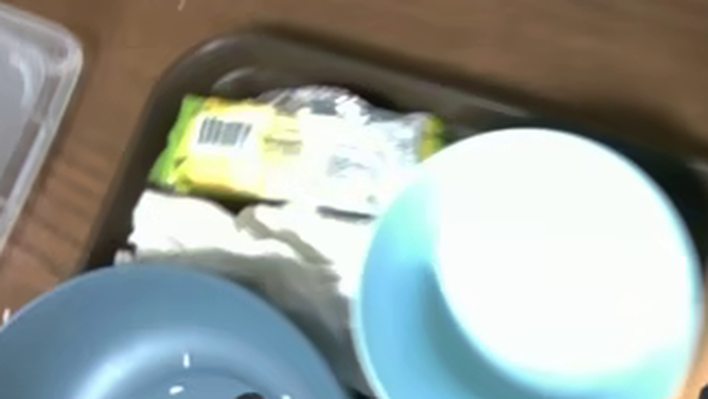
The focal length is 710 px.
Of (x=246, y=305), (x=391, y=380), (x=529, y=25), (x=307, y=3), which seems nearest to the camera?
(x=391, y=380)

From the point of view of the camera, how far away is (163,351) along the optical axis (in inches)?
12.84

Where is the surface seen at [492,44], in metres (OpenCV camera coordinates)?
(0.062, -0.069, 0.313)

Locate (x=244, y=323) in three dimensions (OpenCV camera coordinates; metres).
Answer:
(-0.041, 0.048, 0.287)

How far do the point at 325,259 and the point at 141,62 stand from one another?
0.524 feet

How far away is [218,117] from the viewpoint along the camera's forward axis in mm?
332

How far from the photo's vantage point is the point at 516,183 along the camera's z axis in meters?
0.27

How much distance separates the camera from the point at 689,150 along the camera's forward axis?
0.895 ft

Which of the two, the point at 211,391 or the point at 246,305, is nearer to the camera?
the point at 246,305

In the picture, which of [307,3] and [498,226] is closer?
[498,226]

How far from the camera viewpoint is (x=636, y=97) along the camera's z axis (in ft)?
0.94

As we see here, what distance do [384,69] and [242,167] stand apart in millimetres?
76

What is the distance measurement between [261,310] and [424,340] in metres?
0.06

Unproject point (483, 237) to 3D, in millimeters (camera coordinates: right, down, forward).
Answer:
(53, 16, 287)

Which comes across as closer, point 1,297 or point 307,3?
point 307,3

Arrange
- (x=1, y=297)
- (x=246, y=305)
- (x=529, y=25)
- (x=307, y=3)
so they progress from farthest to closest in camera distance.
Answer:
(x=1, y=297), (x=307, y=3), (x=529, y=25), (x=246, y=305)

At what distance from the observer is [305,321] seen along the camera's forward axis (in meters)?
0.29

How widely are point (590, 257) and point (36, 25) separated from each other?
1.033ft

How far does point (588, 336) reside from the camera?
270 mm

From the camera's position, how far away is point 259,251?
0.992ft

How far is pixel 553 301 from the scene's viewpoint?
0.910 ft

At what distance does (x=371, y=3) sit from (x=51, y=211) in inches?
7.52

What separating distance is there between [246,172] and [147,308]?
68mm
